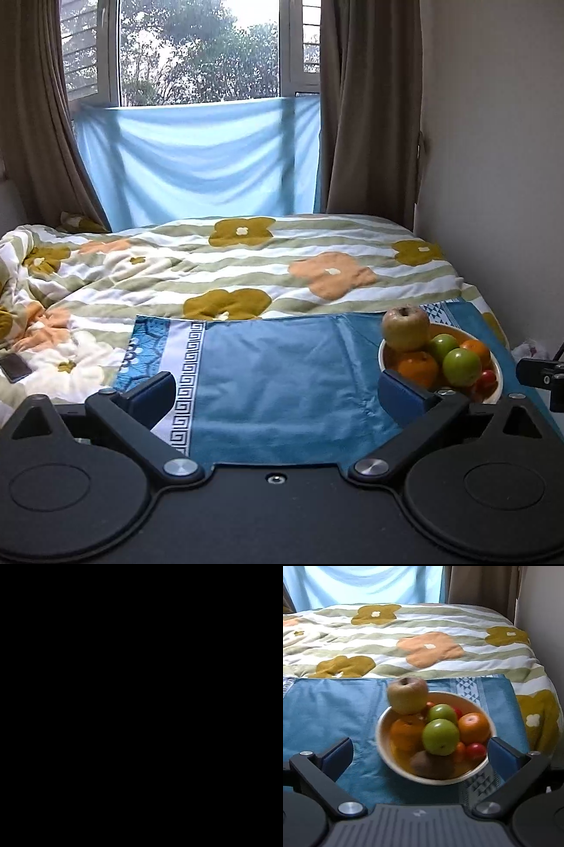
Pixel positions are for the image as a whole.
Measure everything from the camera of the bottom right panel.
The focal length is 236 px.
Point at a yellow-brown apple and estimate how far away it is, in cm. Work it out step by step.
Position in the image: (407, 694)
Edges: (388, 700), (428, 692)
Size in pixels = sqrt((428 - 388)^2 + (700 - 692)^2) = 41 px
Real size: about 7.0 cm
Depth = focal length * real size / size in pixels = 236 * 7.0 / 41 = 40.3 cm
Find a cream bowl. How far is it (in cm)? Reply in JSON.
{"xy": [492, 725], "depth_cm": 39.3}
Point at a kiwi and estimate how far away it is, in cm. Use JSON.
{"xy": [431, 764], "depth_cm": 32.9}
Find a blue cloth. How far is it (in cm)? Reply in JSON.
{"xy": [327, 711], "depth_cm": 47.2}
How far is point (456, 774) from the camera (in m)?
0.336
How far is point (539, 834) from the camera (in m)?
0.042
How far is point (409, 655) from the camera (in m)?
0.992
